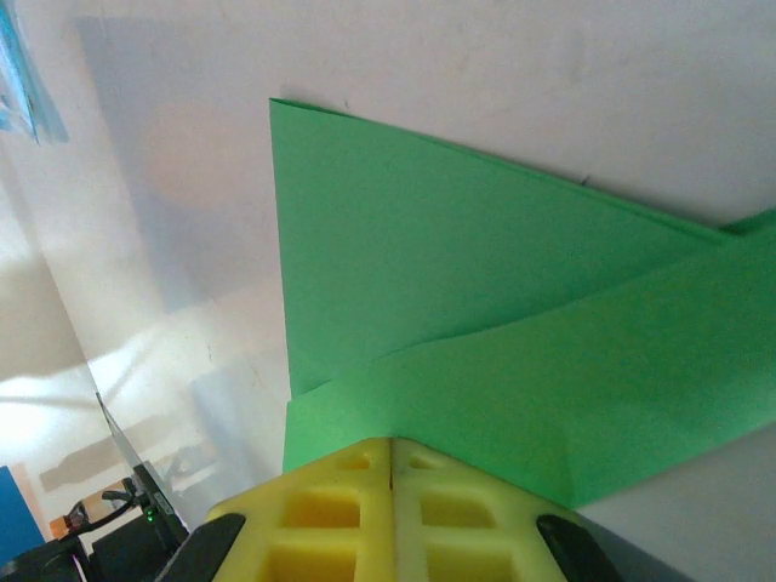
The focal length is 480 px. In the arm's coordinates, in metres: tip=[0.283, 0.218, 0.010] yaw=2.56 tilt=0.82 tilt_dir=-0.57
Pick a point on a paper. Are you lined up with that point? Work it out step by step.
Paper: pixel (575, 400)
Where the gripper would land, going straight down: (398, 457)
Error right in the picture ≈ 0.031 m
Error up in the picture ≈ 0.035 m
Picture right, in the arm's axes = (cos(yaw), sin(yaw)) = (cos(2.56), sin(2.56)) = (-0.836, 0.549)
Picture up, in the arm's axes = (-sin(yaw), cos(yaw)) = (-0.549, -0.836)
Move = error right · picture right + error up · picture up = 0.031 · (-0.836, 0.549) + 0.035 · (-0.549, -0.836) = (-0.045, -0.012) m
Goal = tip + move = (0.283, 0.218) + (-0.045, -0.012) = (0.238, 0.206) m
Length of the move = √((-0.045)² + (-0.012)²) = 0.047 m
Lined up (within 0.02 m)? 0.047 ≥ 0.02, so no
